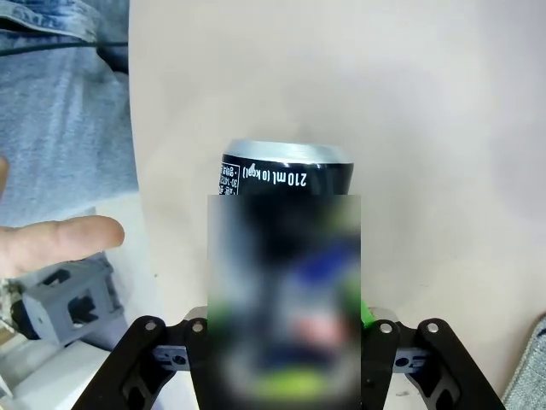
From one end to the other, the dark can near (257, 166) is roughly 48 millimetres.
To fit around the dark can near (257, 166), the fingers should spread 18 millimetres.
